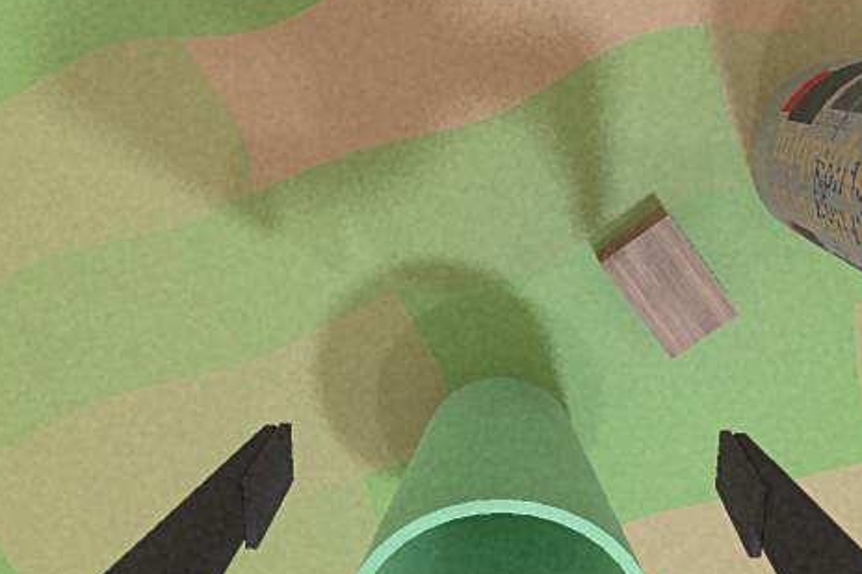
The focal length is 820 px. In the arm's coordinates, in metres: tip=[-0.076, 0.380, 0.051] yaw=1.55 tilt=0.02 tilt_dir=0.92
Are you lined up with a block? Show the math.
Block: at (666, 283)
Spot straight below the gripper: (503, 312)
Offset right in the image ≈ 0.048 m
Offset up in the image ≈ 0.014 m
Image right, in the arm's axes = (cos(yaw), sin(yaw)) = (cos(1.55), sin(1.55)) = (0.021, 1.000)
Image up, in the arm's axes = (-sin(yaw), cos(yaw)) = (-1.000, 0.021)
Move = offset right × image right + offset up × image up = 0.048 × (0.021, 1.000) + 0.014 × (-1.000, 0.021) = (-0.013, 0.048) m
Goal = tip + move = (-0.076, 0.380) + (-0.013, 0.048) = (-0.089, 0.428) m
Length of the move = √((-0.013)² + 0.048²) = 0.050 m
Lined up (within 0.02 m)? 0.050 ≥ 0.02, so no
